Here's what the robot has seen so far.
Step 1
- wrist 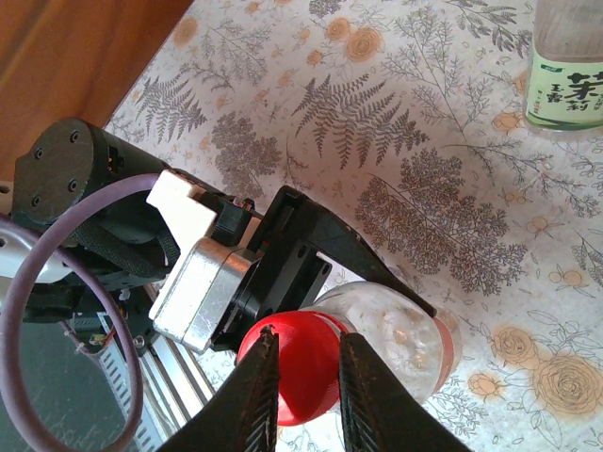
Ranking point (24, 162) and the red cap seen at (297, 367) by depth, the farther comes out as point (24, 162).
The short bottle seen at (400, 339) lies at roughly 16.7 centimetres from the camera.
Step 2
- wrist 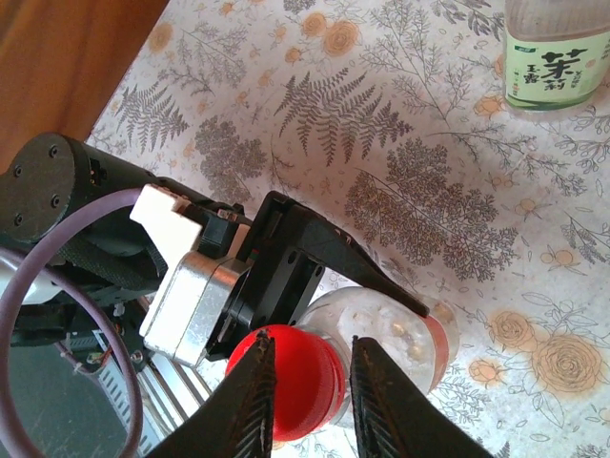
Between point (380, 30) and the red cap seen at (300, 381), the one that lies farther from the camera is point (380, 30).
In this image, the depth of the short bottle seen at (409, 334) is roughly 16.8 centimetres.
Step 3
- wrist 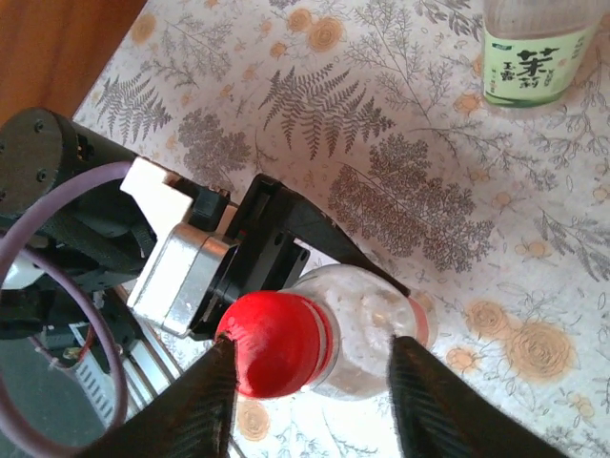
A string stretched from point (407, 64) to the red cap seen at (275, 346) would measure 33.8 centimetres.
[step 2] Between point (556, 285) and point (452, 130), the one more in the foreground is point (556, 285).
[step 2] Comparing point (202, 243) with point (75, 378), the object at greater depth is point (75, 378).
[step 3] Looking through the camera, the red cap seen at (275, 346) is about 10.2 centimetres away.
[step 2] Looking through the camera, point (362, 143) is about 36.6 centimetres away.
